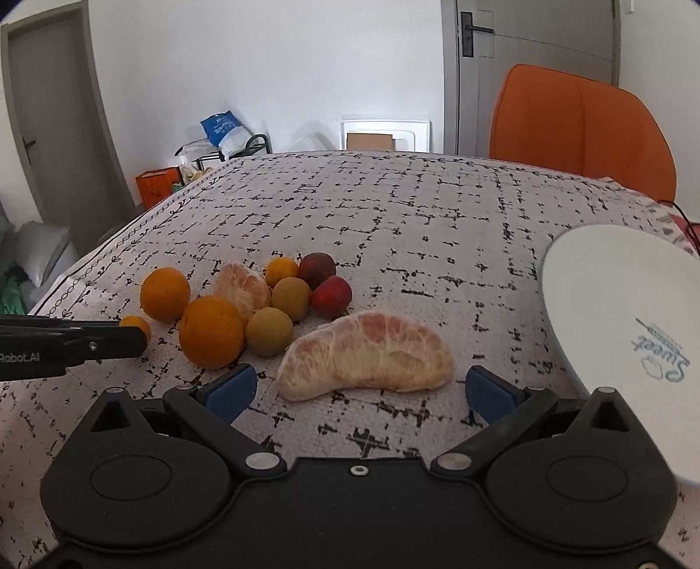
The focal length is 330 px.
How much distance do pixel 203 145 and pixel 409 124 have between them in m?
1.174

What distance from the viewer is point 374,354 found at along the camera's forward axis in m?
0.156

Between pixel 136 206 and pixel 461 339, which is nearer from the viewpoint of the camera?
pixel 461 339

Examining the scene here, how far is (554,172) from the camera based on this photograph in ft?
1.195

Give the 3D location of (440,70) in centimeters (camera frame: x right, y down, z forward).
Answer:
(37.6, -101.7, 124.1)

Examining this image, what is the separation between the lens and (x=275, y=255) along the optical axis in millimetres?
243

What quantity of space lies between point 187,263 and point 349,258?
0.139 m

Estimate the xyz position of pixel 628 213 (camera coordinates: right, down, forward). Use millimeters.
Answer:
(306, -86, 270)

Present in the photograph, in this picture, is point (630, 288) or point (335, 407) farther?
point (630, 288)

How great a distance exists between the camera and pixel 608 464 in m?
0.044

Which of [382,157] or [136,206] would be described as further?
[136,206]

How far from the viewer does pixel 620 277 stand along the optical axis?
178 millimetres

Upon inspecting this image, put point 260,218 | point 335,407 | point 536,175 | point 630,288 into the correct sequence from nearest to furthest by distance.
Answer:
point 335,407 < point 630,288 < point 260,218 < point 536,175

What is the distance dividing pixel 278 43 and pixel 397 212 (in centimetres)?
167.2

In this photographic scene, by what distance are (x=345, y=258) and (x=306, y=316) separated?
5.9cm

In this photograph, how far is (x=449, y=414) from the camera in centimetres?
14.0

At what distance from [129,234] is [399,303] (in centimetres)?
33.8

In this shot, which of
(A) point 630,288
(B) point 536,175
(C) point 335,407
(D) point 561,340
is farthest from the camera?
(B) point 536,175

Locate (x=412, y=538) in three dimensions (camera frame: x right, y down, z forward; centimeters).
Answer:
(0.8, 3.7, 3.8)

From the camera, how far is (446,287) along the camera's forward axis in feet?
0.679

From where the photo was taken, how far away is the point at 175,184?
1.919m

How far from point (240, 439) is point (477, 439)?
0.052 metres

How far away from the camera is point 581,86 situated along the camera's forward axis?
48.8 cm
